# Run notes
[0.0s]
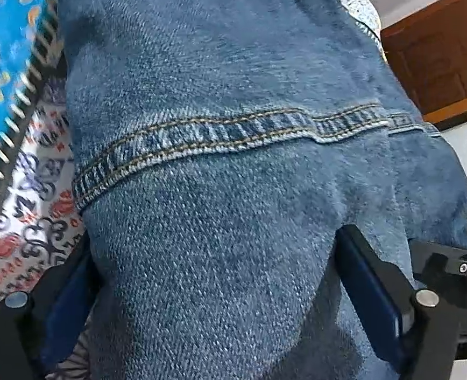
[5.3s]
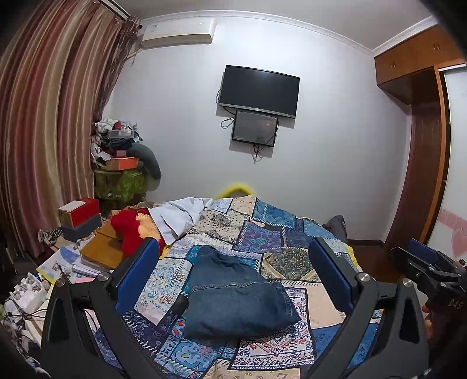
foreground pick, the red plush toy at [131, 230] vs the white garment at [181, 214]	The red plush toy.
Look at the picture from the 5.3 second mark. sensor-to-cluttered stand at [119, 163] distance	126.8 cm.
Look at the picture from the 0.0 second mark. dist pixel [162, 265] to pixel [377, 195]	8.6 cm.
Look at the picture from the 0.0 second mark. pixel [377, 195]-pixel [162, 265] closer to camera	Pixel [162, 265].
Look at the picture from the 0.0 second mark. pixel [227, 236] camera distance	9.2 cm.
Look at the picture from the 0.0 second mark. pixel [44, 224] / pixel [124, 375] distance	9.9 cm.
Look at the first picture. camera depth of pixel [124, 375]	8.8 cm.
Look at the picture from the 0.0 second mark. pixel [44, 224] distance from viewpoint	15.2 cm.
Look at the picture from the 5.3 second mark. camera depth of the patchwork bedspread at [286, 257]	62.9 cm.
